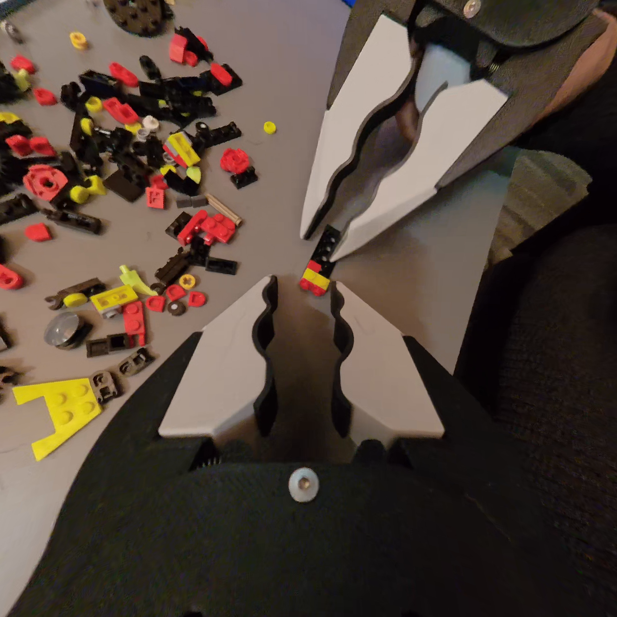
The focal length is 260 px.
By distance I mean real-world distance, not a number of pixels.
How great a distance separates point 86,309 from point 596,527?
0.797 feet

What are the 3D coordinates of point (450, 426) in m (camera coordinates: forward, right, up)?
(0.065, 0.036, -0.030)

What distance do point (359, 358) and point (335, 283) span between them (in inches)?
2.35

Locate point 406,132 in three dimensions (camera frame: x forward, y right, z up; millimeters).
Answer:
(169, 64, 115)

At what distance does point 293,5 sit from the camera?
223mm

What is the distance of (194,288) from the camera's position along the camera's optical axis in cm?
14.1

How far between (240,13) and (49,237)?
221mm

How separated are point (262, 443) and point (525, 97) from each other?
7.61 inches

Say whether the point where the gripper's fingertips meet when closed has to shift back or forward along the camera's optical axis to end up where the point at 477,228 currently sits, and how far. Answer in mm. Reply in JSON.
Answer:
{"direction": "forward", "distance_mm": 74}

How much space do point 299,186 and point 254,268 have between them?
0.070 meters

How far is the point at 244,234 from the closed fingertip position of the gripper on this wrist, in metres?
0.050

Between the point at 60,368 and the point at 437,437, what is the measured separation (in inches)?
5.92

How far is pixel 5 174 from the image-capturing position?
117 mm

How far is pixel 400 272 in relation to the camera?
189 millimetres

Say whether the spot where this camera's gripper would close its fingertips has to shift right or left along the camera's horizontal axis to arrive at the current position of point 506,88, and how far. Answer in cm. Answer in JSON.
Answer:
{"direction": "right", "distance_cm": 8.2}

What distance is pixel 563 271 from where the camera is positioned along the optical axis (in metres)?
0.189

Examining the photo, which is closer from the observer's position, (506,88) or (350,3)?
(506,88)

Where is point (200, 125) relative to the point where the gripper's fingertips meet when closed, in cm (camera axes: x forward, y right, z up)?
(0.9, -6.8, 10.0)

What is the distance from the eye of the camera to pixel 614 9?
0.480 ft

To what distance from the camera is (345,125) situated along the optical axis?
0.128 meters

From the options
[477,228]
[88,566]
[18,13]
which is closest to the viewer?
[88,566]

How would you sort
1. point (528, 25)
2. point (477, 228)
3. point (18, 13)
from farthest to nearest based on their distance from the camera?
1. point (477, 228)
2. point (18, 13)
3. point (528, 25)

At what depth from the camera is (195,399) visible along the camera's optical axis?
7.1 centimetres

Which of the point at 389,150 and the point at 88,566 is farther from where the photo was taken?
the point at 389,150

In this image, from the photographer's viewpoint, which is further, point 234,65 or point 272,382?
point 234,65

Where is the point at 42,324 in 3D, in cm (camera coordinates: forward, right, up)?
(11.6, -12.0, -0.7)

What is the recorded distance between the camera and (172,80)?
16.0 cm
